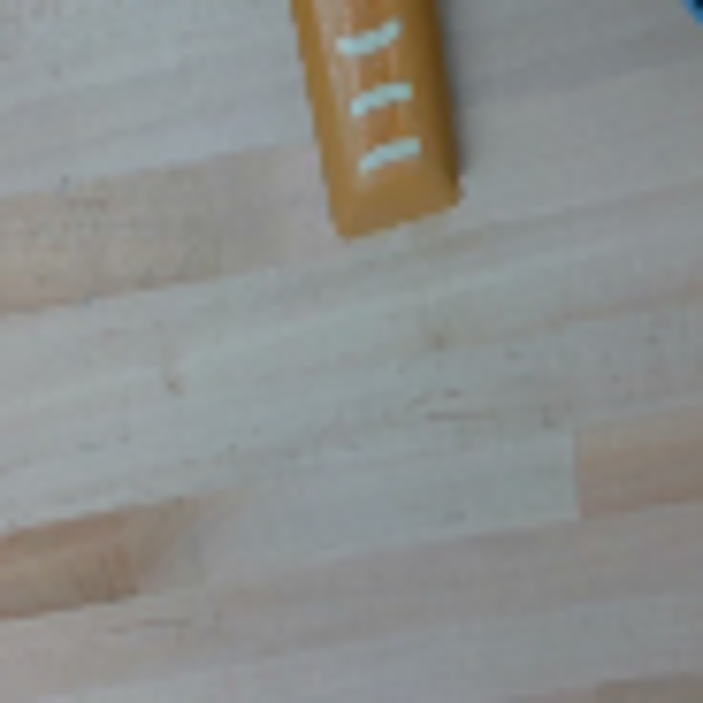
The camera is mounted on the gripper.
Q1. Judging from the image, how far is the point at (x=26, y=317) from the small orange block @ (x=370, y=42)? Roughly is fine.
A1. Around 17 cm

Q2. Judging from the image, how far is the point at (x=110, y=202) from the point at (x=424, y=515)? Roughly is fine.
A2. Around 16 cm

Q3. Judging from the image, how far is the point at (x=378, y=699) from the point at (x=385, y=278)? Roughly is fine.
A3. Around 17 cm

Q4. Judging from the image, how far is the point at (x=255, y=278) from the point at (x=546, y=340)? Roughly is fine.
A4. Around 12 cm

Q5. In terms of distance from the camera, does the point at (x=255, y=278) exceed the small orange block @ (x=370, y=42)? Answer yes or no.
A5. Yes

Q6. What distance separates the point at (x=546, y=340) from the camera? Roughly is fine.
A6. Around 38 cm

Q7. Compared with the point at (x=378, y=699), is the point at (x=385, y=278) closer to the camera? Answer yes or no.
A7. Yes

